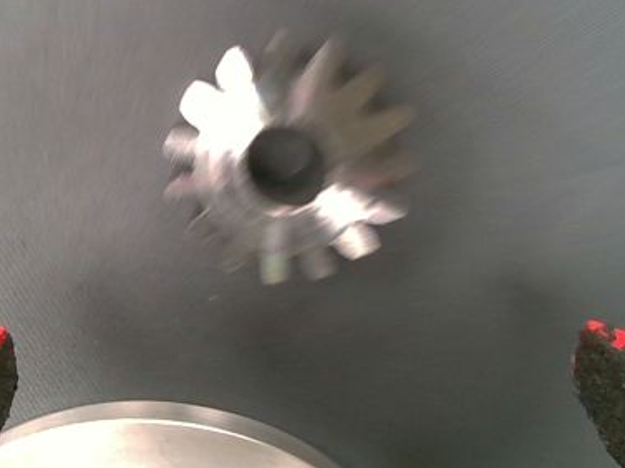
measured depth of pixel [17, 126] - 0.12 metres
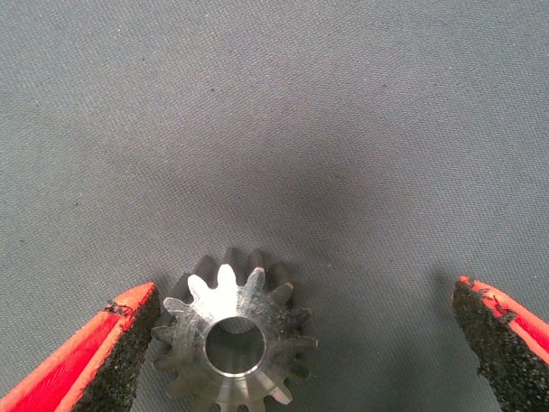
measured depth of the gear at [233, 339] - 0.09 metres
